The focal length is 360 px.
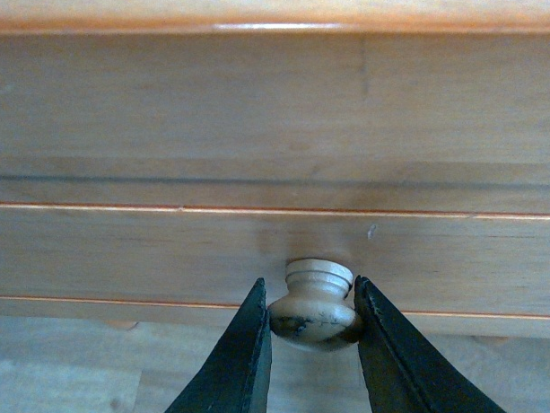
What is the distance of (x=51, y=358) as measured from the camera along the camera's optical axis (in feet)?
1.430

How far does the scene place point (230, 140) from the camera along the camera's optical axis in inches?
2.37

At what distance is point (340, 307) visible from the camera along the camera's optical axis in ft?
0.275

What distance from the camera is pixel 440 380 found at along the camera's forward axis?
0.208ft

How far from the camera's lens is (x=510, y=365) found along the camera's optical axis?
0.423 m

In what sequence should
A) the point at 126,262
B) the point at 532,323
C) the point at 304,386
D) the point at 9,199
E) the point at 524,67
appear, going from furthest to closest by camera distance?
the point at 304,386 > the point at 532,323 > the point at 126,262 > the point at 9,199 > the point at 524,67

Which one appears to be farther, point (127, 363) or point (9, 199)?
point (127, 363)

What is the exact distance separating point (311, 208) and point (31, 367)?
506mm

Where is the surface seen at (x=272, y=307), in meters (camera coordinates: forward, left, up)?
(0.086, 0.001, -0.024)

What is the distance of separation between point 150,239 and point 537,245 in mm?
90

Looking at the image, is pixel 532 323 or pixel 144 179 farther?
pixel 532 323

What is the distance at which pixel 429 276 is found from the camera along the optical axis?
0.098 meters

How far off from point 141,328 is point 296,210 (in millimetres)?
442

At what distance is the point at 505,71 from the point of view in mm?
52

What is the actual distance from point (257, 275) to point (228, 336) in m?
0.031

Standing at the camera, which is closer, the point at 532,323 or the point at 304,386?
the point at 532,323

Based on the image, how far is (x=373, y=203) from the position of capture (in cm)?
7.2

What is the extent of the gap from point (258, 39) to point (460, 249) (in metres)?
0.066

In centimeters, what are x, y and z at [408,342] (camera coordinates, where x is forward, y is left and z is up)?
(7.2, -2.7, -2.8)

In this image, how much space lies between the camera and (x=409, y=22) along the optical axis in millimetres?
48

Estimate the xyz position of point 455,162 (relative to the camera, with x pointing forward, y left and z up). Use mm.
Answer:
(61, -31, 8)

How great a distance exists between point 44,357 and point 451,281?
50.2 centimetres

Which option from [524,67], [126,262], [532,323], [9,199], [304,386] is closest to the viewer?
[524,67]
